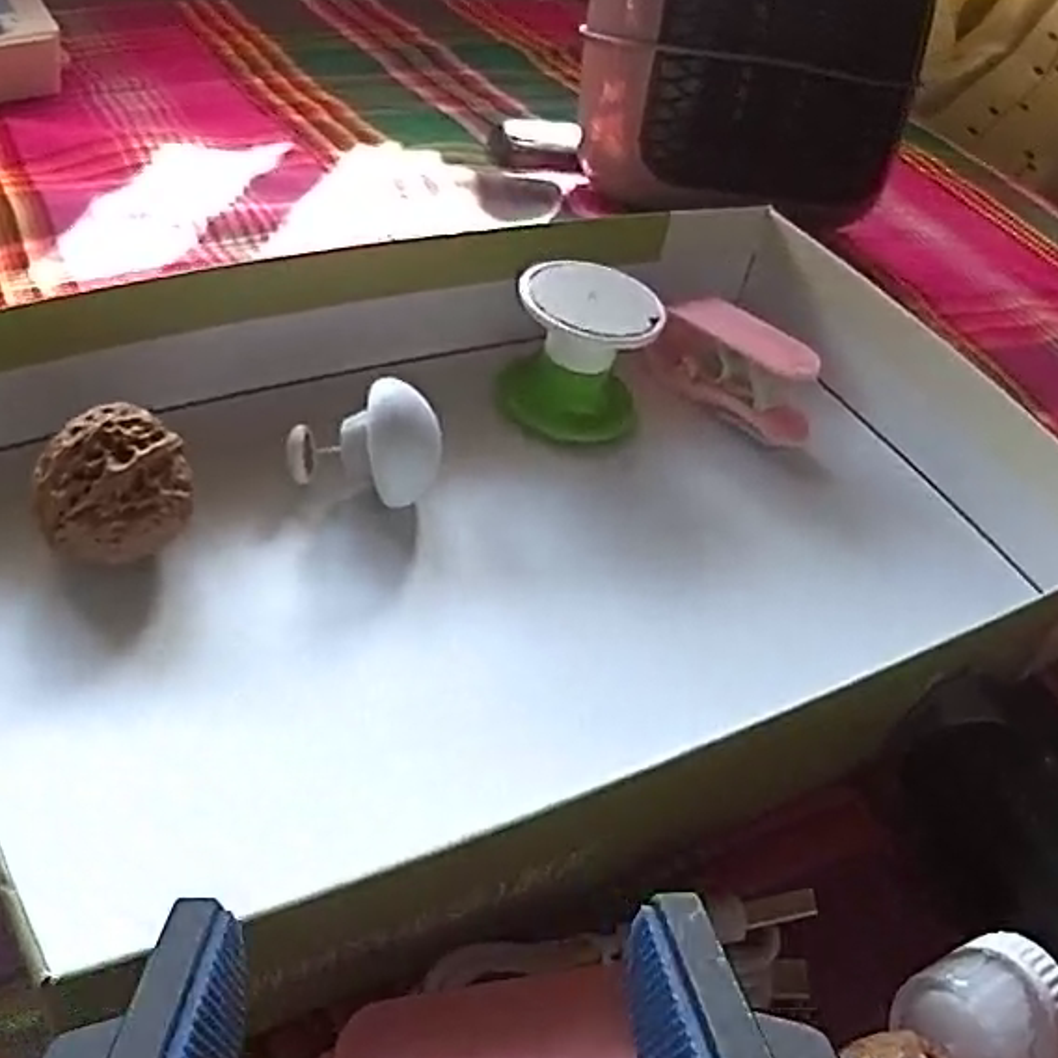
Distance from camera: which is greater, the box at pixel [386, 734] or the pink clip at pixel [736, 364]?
the pink clip
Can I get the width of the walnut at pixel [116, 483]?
30 millimetres
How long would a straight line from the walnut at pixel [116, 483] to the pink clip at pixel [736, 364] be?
152 millimetres
